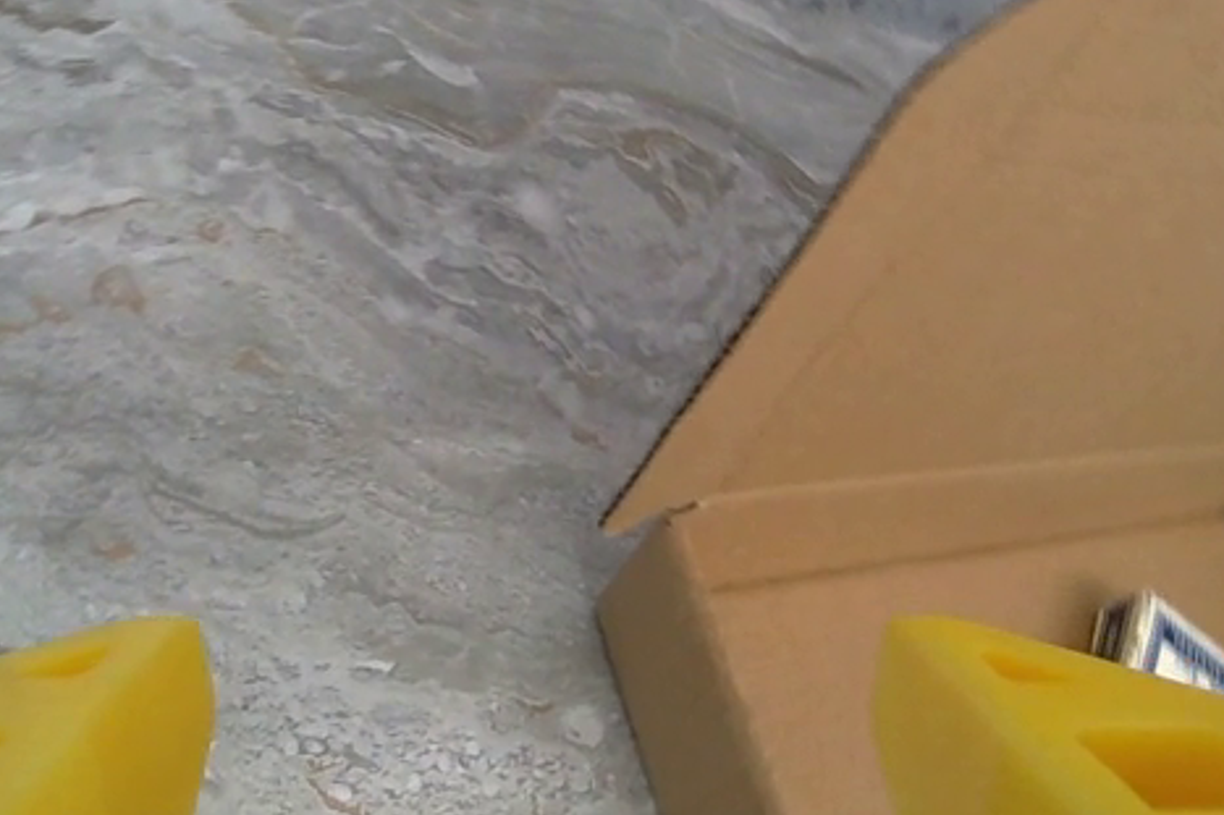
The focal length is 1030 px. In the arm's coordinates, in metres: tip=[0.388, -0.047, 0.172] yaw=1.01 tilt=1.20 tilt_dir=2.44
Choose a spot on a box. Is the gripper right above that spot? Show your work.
Box: pixel (1041, 383)
Spot straight below the gripper: below the image
Offset right in the image ≈ 0.143 m
Offset up in the image ≈ 0.107 m
Image right, in the arm's axes = (cos(yaw), sin(yaw)) = (cos(1.01), sin(1.01)) = (0.532, 0.847)
Image up, in the arm's axes = (-sin(yaw), cos(yaw)) = (-0.847, 0.532)
Move = offset right × image right + offset up × image up = 0.143 × (0.532, 0.847) + 0.107 × (-0.847, 0.532) = (-0.015, 0.178) m
Target = tip + move = (0.388, -0.047) + (-0.015, 0.178) = (0.373, 0.131) m
Length of the move = √((-0.015)² + 0.178²) = 0.179 m
Lined up (within 0.02 m)? 0.179 ≥ 0.02, so no
